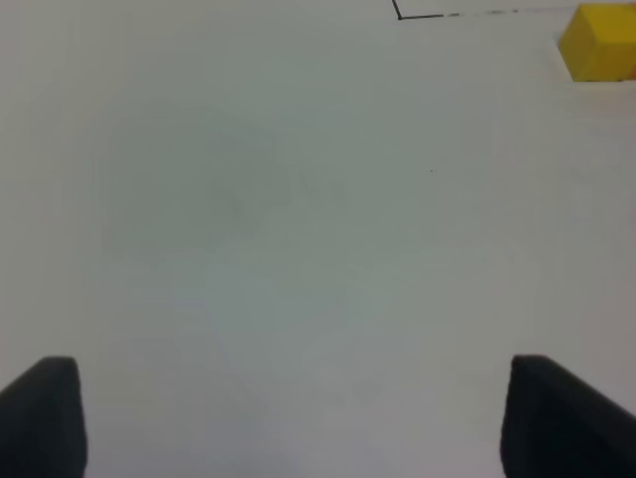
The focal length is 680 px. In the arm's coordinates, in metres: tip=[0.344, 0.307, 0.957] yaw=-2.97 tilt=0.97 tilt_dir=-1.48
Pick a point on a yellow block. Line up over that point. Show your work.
Yellow block: pixel (597, 45)
Going straight down, the gripper lands: below the picture
Offset right in the picture ≈ 0.235 m
Offset up in the picture ≈ 0.301 m
Picture right, in the arm's axes = (cos(yaw), sin(yaw)) = (cos(-2.97), sin(-2.97)) = (-0.985, -0.171)
Picture up, in the arm's axes = (-sin(yaw), cos(yaw)) = (0.171, -0.985)
Move = offset right * picture right + offset up * picture up = 0.235 * (-0.985, -0.171) + 0.301 * (0.171, -0.985) = (-0.180, -0.337) m
Target = tip + move = (0.344, 0.307) + (-0.180, -0.337) = (0.164, -0.030) m
Length of the move = sqrt((-0.180)^2 + (-0.337)^2) = 0.382 m
Lined up before the move (within 0.02 m)? 0.382 >= 0.02, so no
